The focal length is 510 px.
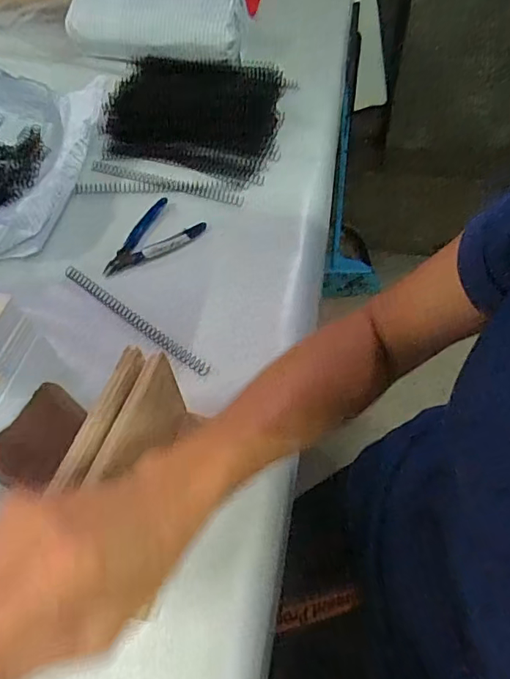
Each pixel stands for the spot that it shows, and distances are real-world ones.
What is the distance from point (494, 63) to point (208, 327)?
1.202m

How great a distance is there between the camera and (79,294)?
1.818 ft

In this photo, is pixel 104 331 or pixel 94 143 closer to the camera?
pixel 104 331

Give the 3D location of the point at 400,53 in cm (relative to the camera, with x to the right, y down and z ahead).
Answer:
(37.2, -73.3, 129.8)

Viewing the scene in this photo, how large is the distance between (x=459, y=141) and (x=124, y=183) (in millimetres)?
1272

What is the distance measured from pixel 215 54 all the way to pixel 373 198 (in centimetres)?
96.5

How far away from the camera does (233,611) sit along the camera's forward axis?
1.267 ft

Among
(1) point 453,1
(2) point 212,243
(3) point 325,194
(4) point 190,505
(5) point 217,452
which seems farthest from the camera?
(1) point 453,1

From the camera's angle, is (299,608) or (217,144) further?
(217,144)

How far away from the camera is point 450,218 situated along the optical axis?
1737 millimetres

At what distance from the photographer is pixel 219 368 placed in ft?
1.633

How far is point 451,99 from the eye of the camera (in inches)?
55.43

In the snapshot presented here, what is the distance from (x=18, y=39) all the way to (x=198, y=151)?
0.418 meters

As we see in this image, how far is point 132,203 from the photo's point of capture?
24.82 inches

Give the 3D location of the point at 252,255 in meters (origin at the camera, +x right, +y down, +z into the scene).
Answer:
(-0.003, -0.095, 0.578)

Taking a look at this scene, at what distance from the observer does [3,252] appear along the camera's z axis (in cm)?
56.7

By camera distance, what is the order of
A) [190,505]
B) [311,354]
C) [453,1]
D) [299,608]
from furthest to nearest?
1. [453,1]
2. [299,608]
3. [311,354]
4. [190,505]

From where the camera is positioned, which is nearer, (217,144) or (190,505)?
(190,505)

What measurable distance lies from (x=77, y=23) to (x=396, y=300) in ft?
2.235

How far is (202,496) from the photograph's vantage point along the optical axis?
10.49 inches

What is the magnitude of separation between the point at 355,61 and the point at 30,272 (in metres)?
0.991

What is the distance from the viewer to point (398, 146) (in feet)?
4.864

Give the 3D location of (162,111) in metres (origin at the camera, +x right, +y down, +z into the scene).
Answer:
(-0.124, -0.305, 0.679)
